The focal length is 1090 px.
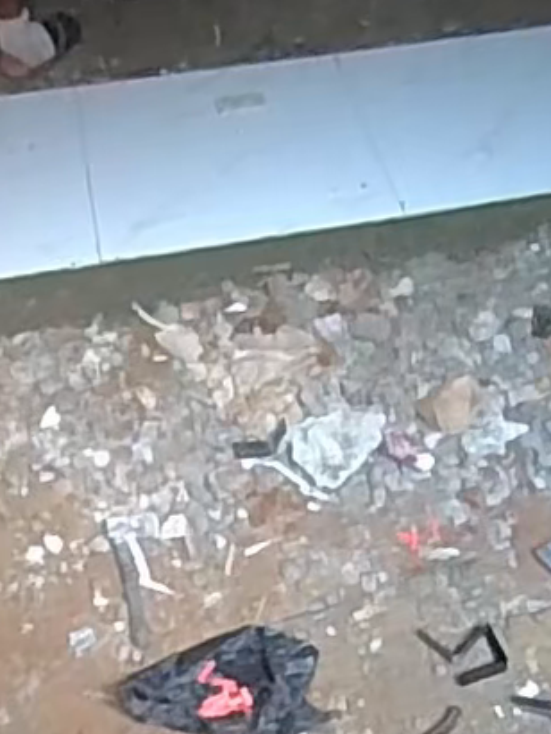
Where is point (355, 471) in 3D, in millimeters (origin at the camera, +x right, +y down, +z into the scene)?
(129, 167, 1750)

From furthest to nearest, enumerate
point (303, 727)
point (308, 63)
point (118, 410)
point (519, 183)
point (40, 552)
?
point (308, 63), point (519, 183), point (118, 410), point (40, 552), point (303, 727)

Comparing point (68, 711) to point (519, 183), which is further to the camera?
point (519, 183)

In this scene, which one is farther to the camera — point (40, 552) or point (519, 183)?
point (519, 183)

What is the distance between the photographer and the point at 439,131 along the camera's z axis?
217.5cm

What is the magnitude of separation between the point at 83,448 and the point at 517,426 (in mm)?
712

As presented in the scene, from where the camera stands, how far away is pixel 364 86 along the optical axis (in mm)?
2255

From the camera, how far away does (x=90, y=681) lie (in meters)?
1.53

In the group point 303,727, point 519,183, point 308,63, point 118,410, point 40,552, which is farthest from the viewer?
point 308,63

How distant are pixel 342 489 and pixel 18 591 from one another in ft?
1.67

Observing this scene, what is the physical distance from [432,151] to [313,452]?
2.395 feet

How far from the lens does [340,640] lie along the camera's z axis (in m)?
1.57

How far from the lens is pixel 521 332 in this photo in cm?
193.0

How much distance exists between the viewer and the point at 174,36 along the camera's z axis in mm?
2524

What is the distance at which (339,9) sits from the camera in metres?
2.56

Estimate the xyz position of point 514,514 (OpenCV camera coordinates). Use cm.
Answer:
(37.1, 22.9, 168.5)

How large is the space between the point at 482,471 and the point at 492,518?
8.8 centimetres

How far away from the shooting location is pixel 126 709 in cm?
150.5

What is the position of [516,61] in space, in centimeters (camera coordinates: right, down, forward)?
(49.4, -62.6, 220.9)

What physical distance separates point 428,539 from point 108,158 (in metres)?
1.03

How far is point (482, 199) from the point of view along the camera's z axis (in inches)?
82.13

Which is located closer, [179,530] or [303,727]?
[303,727]

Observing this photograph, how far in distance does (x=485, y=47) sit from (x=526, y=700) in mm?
1336
